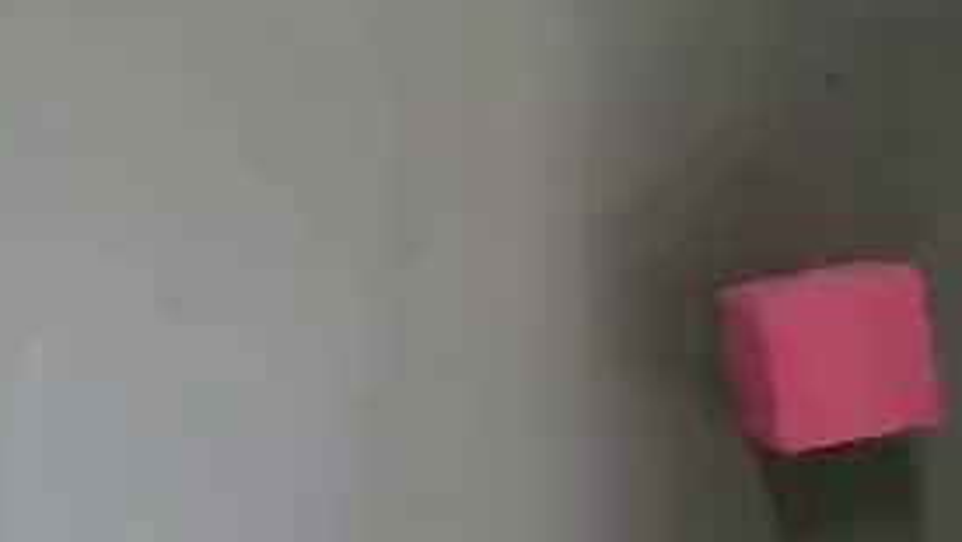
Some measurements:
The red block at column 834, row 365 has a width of 7.9 cm.
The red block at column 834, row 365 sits 51.4 cm from the camera.
